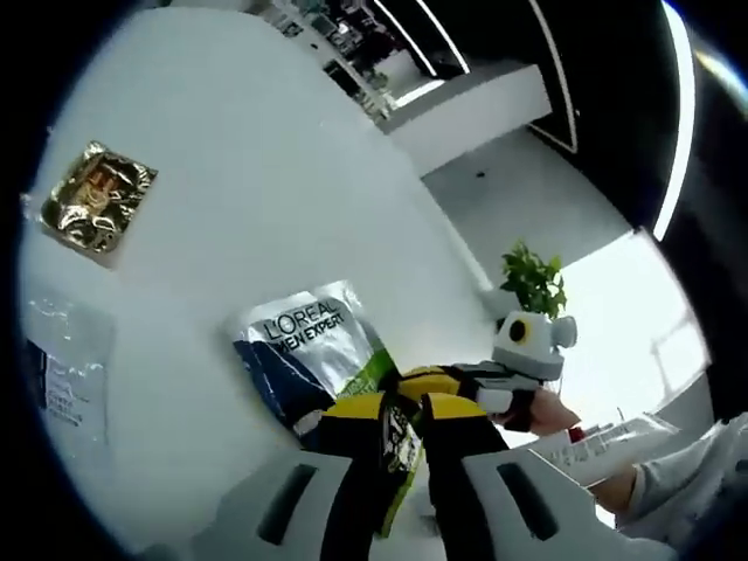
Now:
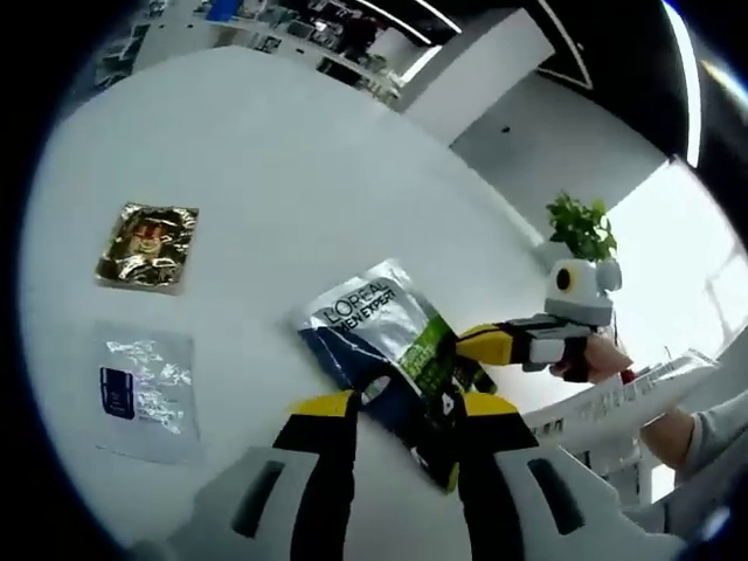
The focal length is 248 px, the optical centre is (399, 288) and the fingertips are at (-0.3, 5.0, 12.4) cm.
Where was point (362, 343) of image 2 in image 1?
[301, 368]
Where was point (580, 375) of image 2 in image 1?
[522, 426]
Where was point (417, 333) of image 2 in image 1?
[359, 366]
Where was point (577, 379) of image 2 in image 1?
[519, 428]
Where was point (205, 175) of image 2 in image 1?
[177, 137]
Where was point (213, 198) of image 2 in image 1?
[177, 165]
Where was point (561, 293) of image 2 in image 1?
[514, 345]
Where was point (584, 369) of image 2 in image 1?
[527, 421]
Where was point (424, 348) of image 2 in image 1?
[366, 384]
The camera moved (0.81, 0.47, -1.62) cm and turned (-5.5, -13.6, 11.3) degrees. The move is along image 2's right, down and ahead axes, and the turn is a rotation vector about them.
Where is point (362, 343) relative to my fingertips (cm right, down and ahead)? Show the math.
Match in image 1: (301, 368)
Lens distortion: too large to triangulate
Depth ≈ 15.3 cm
Right of the camera = (x - centre x) · depth / focal length = (362 - 399) · 15.3 / 248 = -2.3 cm
Down from the camera = (y - centre y) · depth / focal length = (343 - 288) · 15.3 / 248 = 3.4 cm
Offset = (right, down, depth) - fingertips = (-2.3, 3.4, 15.3) - (-0.3, 5.0, 12.4) = (-2.0, -1.6, 2.9) cm
Would the fingertips close on that exact spot? no
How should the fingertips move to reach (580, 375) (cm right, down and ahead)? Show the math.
Match in image 1: (522, 426)
Lens distortion: too large to triangulate
Depth ≈ 20.7 cm
Right of the camera ≈ 20.0 cm
Down from the camera ≈ 9.7 cm
Offset = (right, down, depth) - fingertips = (20.0, 9.7, 20.7) - (-0.3, 5.0, 12.4) = (20.3, 4.7, 8.3) cm
Would the fingertips close on that exact spot? no
